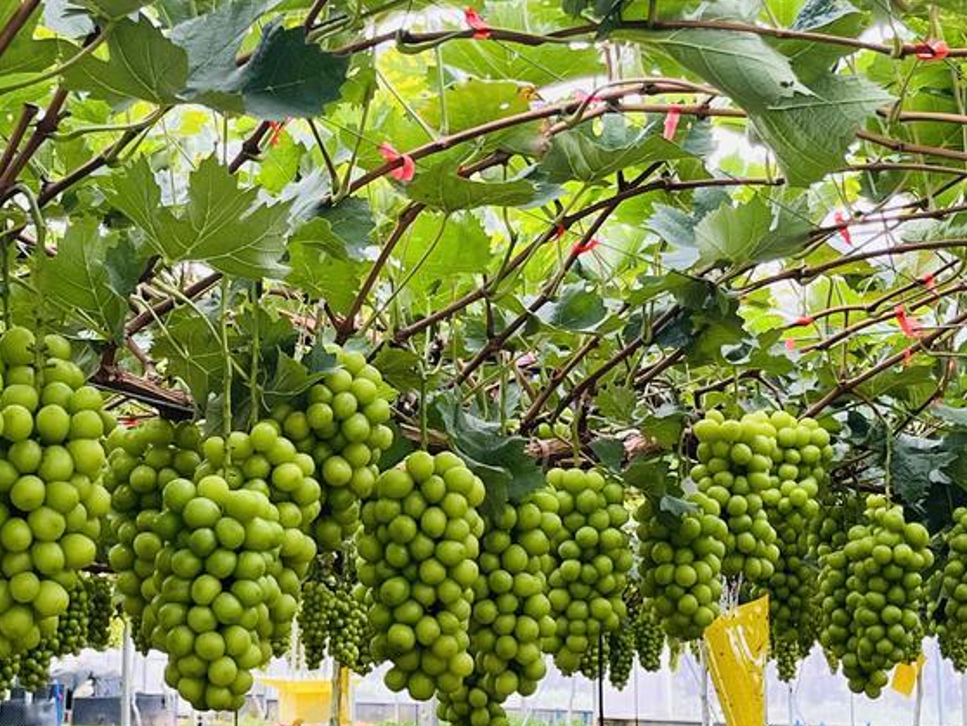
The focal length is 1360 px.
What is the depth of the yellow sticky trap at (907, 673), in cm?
852.3
